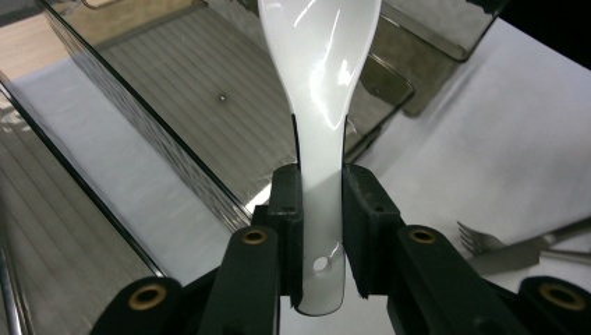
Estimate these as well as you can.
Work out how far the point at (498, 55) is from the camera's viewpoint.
I'd estimate 37.8 centimeters.
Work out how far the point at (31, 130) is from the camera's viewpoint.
I'd estimate 23.5 centimeters.
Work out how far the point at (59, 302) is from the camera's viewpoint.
I'd estimate 18.5 centimeters.
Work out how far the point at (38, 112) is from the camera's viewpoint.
I'd estimate 24.5 centimeters.
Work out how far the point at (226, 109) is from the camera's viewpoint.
I'd estimate 27.3 centimeters.
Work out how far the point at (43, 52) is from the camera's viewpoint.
I'd estimate 27.6 centimeters.
